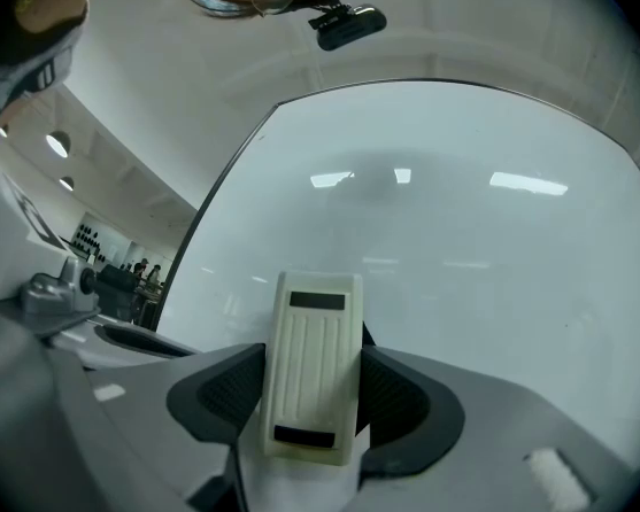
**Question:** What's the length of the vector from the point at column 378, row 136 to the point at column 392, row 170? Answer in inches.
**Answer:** Straight-line distance, the point at column 378, row 136 to the point at column 392, row 170: 3.6 inches.

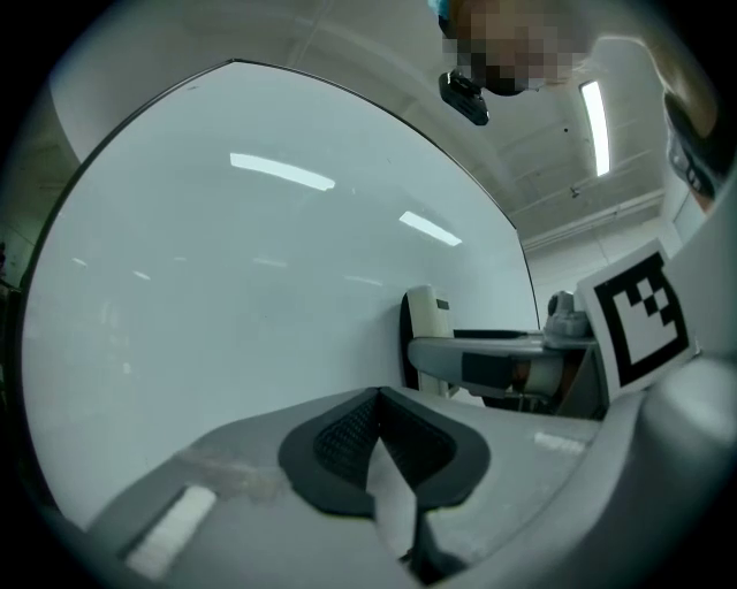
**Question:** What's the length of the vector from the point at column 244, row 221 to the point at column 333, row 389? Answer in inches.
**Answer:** Straight-line distance, the point at column 244, row 221 to the point at column 333, row 389: 7.1 inches.

